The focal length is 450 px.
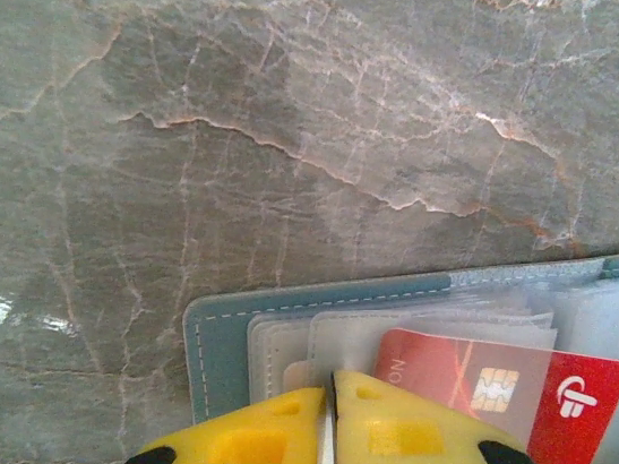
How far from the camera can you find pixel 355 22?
3.17 inches

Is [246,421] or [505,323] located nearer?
[246,421]

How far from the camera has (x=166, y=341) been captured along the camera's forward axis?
0.09 meters

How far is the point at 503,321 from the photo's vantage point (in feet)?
0.31

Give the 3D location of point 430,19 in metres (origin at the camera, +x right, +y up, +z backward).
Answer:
(0.023, 0.040, -0.083)

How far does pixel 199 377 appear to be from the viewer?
96 mm

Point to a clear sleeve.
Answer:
(417,324)

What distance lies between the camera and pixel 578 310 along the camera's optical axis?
106mm

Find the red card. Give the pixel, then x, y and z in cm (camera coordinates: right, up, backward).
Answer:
[530, 392], at (4.8, -3.5, -9.4)

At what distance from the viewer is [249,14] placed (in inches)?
3.01

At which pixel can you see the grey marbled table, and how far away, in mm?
(303, 126), 85 mm

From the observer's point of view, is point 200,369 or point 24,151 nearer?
point 24,151

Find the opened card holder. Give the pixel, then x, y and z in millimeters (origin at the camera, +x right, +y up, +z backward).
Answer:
(218,335), at (-19, -22, -94)

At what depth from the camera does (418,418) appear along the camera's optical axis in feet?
0.22

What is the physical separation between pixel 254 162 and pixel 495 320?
0.200 feet

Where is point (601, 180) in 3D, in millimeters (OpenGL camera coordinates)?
(70, 12, -104)

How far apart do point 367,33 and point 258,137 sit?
1.10 inches

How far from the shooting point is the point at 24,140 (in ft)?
0.25

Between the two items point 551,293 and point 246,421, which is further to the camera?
point 551,293

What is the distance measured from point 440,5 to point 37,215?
83mm

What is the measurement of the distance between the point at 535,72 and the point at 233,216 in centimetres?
7.0
